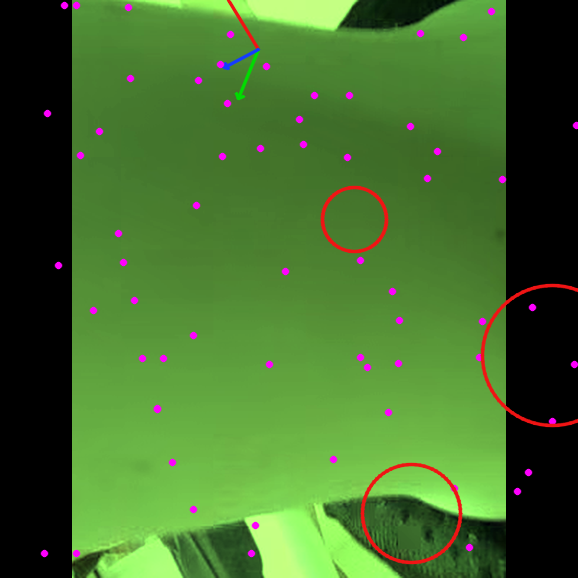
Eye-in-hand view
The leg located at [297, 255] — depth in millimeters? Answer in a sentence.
The distance from the camera to the leg located at [297, 255] comes out to 49 mm.
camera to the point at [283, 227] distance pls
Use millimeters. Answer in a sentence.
From the viewpoint of this photo, the point at [283, 227] is 49 mm away.
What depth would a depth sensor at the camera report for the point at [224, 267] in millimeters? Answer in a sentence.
The distance from the camera to the point at [224, 267] comes out to 46 mm.
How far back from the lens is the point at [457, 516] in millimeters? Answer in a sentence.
The camera is separated from the point at [457, 516] by 62 mm.
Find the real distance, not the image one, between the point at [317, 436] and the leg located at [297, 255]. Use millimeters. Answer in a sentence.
The distance of the point at [317, 436] from the leg located at [297, 255] is about 16 mm.
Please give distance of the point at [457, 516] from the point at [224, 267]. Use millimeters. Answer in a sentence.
Between the point at [457, 516] and the point at [224, 267], the distance is 38 mm.
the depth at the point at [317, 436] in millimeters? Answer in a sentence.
The point at [317, 436] appears at a camera distance of 53 mm.
